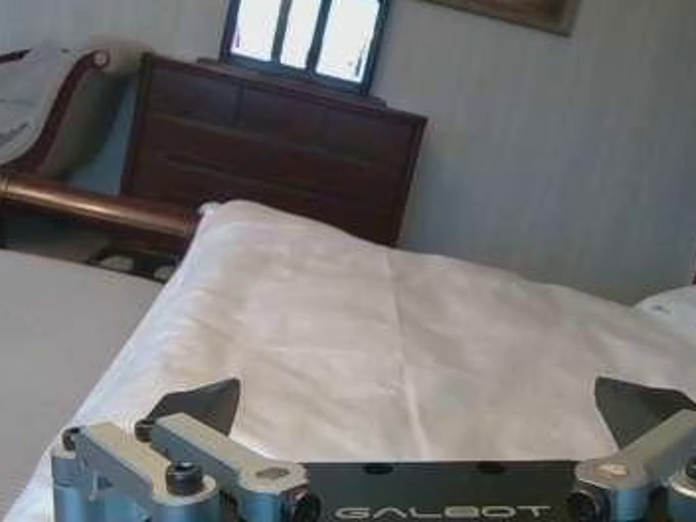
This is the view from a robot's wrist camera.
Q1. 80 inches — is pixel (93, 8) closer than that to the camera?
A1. no

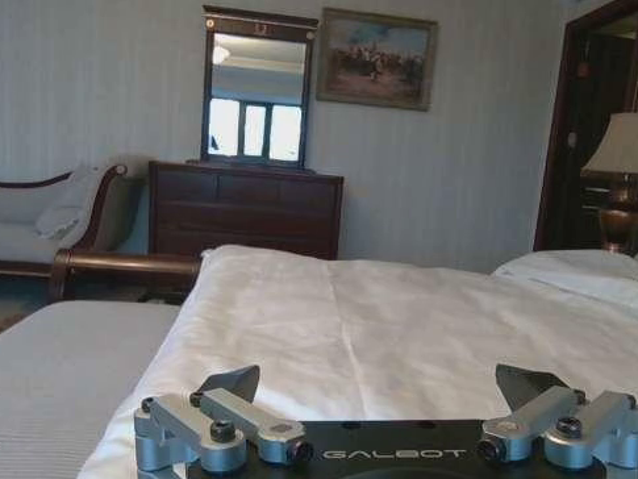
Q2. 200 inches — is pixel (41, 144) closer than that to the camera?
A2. yes

